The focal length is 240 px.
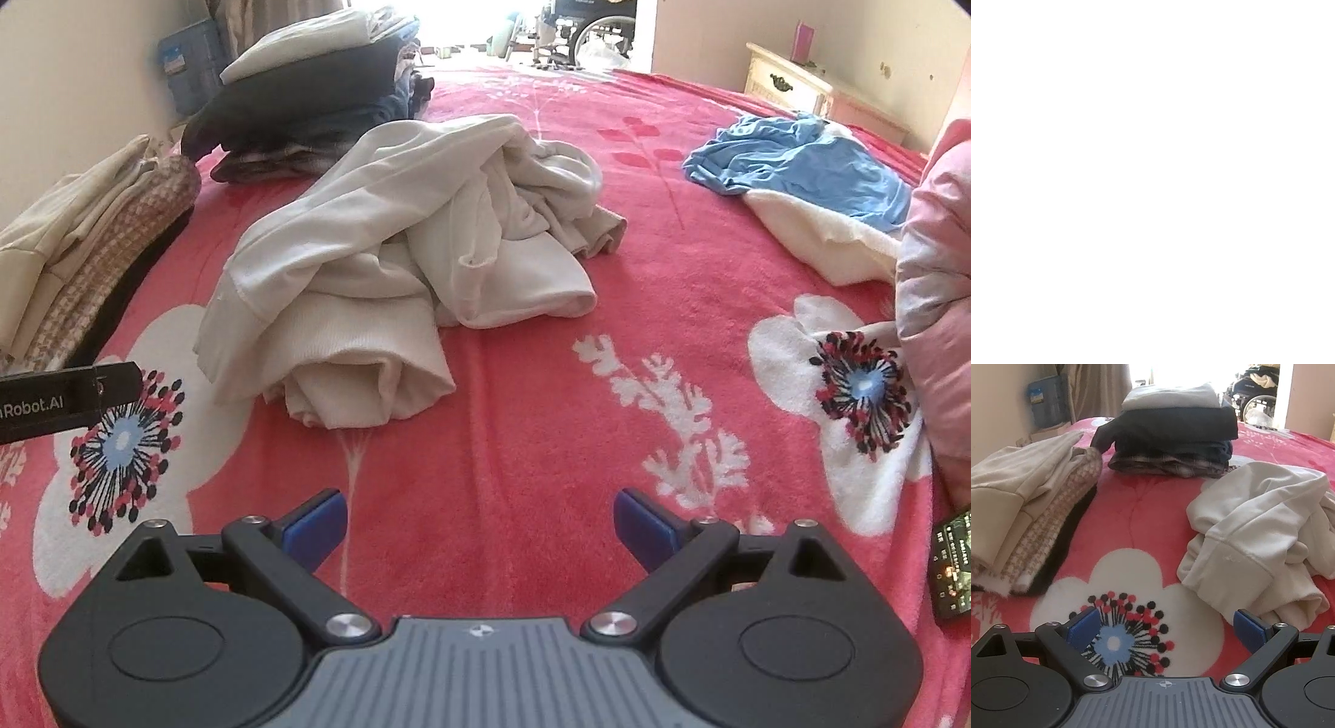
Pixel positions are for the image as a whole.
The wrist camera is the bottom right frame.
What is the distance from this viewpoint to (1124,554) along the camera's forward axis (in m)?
0.334

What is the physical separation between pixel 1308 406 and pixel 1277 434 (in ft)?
3.600

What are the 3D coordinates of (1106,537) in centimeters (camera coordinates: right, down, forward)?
(-7.2, -1.4, 36.4)

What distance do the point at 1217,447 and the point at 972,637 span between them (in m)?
0.539

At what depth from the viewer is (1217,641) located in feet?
0.763

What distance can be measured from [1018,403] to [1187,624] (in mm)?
1547

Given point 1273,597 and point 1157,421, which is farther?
point 1157,421

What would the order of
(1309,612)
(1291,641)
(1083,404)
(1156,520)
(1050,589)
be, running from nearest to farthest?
(1291,641), (1309,612), (1050,589), (1156,520), (1083,404)

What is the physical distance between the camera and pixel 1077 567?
323mm

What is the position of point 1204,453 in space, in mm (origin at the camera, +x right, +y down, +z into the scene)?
(104, -189, 453)

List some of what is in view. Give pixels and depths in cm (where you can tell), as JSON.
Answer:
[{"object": "blue crate", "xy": [1048, 400], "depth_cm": 131.2}, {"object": "wheelchair", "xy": [1258, 400]}, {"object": "crumpled cream sweatshirt", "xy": [1258, 534]}, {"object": "red flowered blanket", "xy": [1134, 505], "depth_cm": 41.7}]

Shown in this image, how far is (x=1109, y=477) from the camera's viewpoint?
0.502 metres

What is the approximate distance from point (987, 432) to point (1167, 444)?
1.129 meters

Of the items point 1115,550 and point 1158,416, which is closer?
point 1115,550

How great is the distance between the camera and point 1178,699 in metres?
0.050

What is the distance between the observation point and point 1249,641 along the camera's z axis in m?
0.105

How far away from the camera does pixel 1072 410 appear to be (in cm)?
150.4

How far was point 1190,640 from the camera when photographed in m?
0.237
